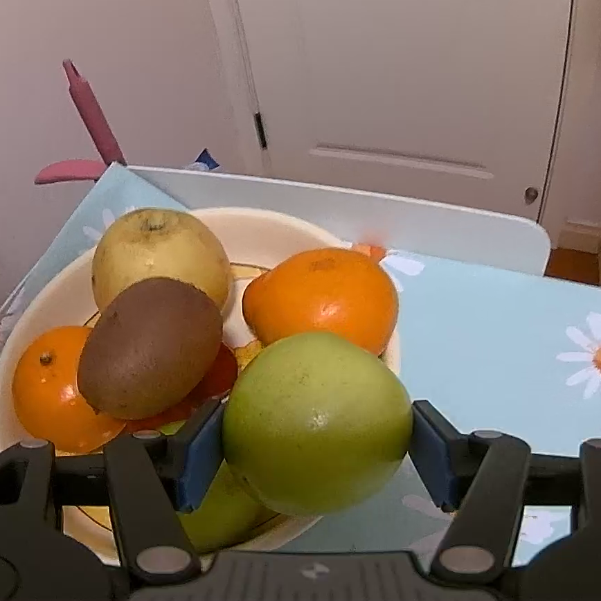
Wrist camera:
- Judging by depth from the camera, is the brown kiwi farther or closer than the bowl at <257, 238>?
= closer
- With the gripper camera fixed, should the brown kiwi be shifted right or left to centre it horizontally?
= right
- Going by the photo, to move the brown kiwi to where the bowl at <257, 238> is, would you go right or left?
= right
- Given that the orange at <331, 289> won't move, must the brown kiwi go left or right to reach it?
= right
